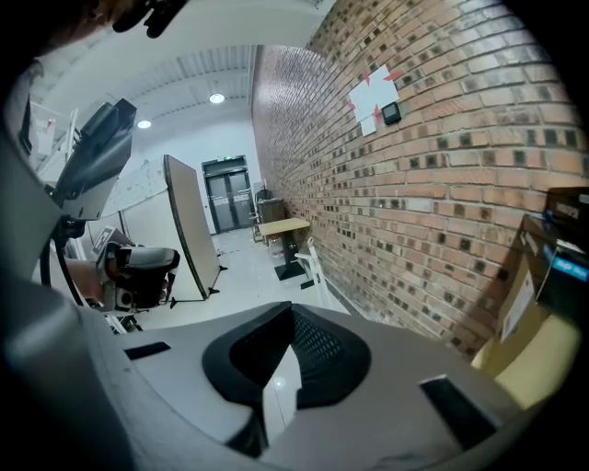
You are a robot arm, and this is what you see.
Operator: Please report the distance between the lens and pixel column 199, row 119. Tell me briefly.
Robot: Close to 4.28m.
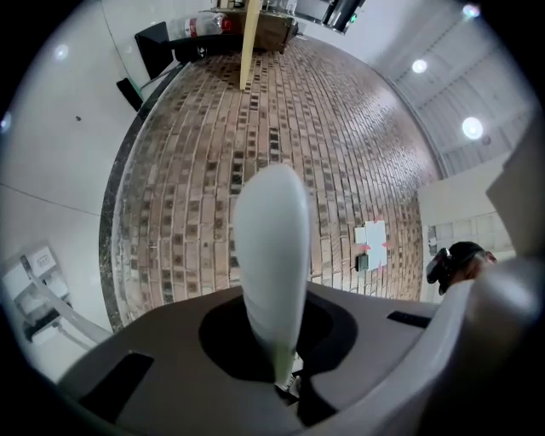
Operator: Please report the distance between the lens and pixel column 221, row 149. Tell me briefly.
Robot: Close to 0.55m.
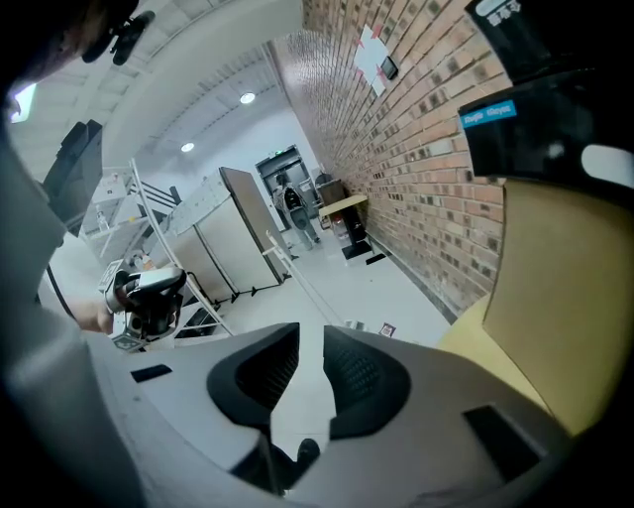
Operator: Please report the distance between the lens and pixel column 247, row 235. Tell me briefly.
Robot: Close to 1.87m.
